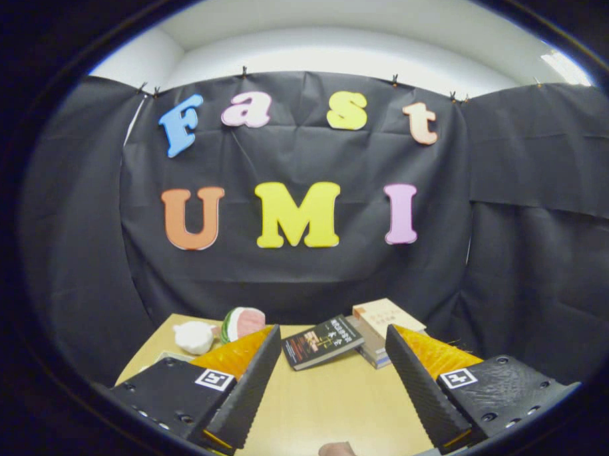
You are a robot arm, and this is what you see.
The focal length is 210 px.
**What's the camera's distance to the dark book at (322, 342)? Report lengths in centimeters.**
60.1 cm.

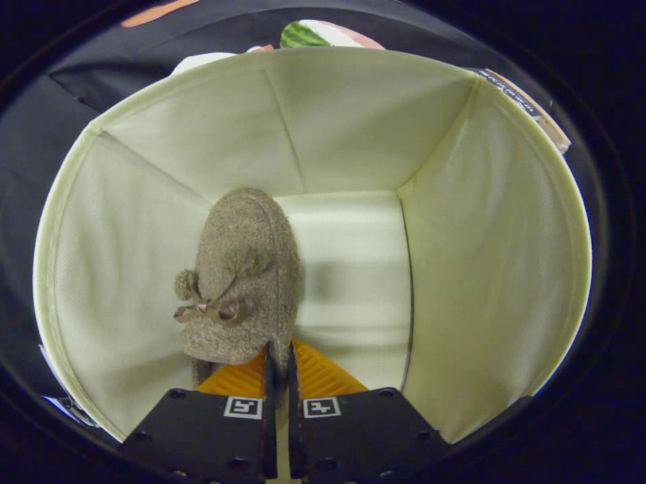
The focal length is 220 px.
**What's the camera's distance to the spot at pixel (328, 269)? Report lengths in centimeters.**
17.9 cm.

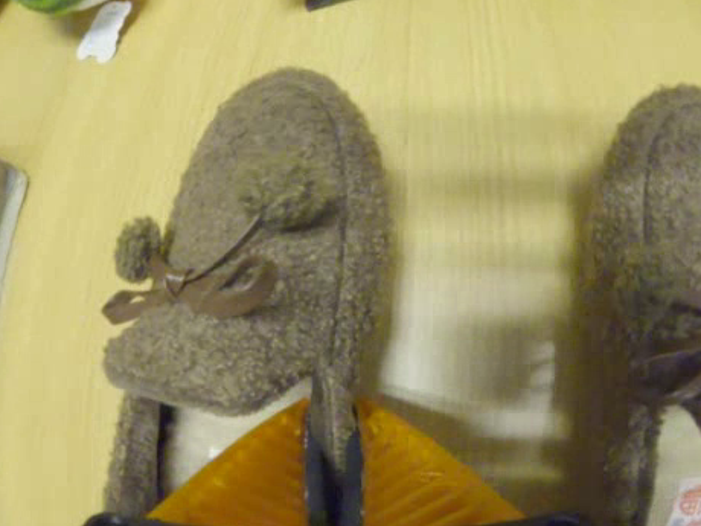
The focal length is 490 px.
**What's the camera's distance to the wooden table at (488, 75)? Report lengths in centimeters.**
21.0 cm.

